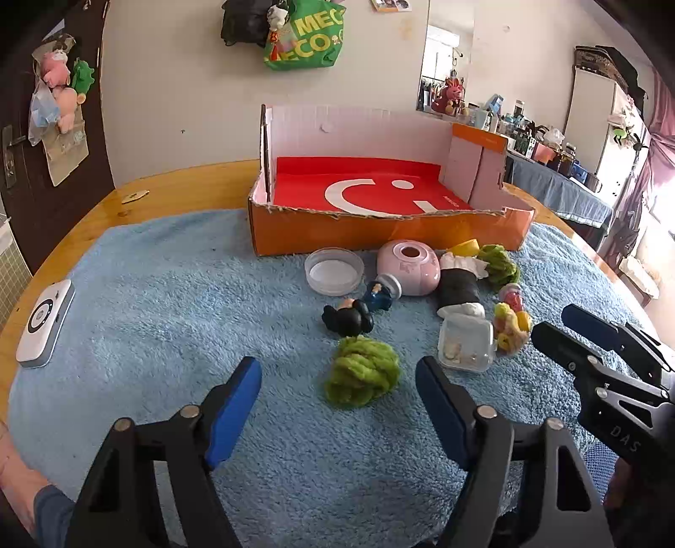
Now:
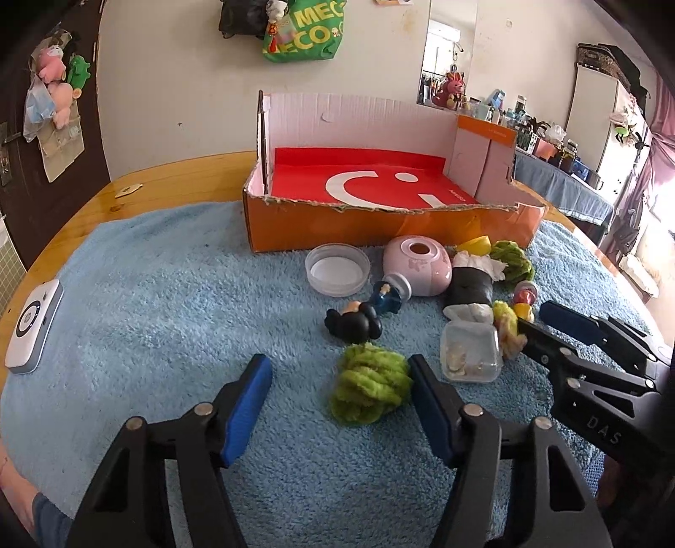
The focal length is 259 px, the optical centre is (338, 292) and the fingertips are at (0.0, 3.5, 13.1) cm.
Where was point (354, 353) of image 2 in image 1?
[347, 343]
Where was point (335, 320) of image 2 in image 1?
[331, 316]
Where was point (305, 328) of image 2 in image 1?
[304, 324]
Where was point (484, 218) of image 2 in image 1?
[472, 222]
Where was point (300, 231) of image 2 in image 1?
[300, 236]
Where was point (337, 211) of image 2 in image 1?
[333, 218]
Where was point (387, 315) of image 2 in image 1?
[379, 312]
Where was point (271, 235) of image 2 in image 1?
[273, 240]
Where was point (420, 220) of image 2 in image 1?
[410, 225]
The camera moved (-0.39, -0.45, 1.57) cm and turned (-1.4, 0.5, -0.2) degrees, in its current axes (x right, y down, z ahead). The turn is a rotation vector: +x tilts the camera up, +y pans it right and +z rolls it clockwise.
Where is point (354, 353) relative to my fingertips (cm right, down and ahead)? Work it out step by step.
In image 1: (347, 343)
Lens distortion: small
Without the rotation = (347, 343) rotated by (1.4, -0.5, 0.2) degrees = (345, 336)
Disparity in y = 336 - 353 = -17 px
Pixels from centre = 336 - 292 = 44 px
Depth = (focal length * move down - pixels from centre * move ahead) / disparity = (259 * (-0.45) - 44 * 1.57) / (-17) = (-116.55 - 69.08) / (-17) = -185.63 / (-17) = 10.9 cm
Right of the camera = (x - centre x) * depth / focal length = (354 - 338) * 10.9 / 259 = 0.7 cm
Down from the camera = (y - centre y) * depth / focal length = (353 - 292) * 10.9 / 259 = 2.6 cm
From the fingertips = (right, down, depth) - fingertips = (0.7, 2.6, 10.9) - (0.0, 3.5, 13.1) = (0.7, -0.9, -2.2) cm
Is that point where the fingertips would close? maybe
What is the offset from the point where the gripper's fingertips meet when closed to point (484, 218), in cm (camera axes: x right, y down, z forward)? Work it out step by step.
In image 1: (472, 222)
Lens distortion: too large to triangulate
Depth by eye: about 17.1 cm
Right of the camera: about 11.3 cm
Down from the camera: about -5.8 cm
From the fingertips = (right, down, depth) - fingertips = (11.3, -5.8, 17.1) - (0.0, 3.5, 13.1) = (11.3, -9.3, 4.0) cm
Is that point where the fingertips would close? no
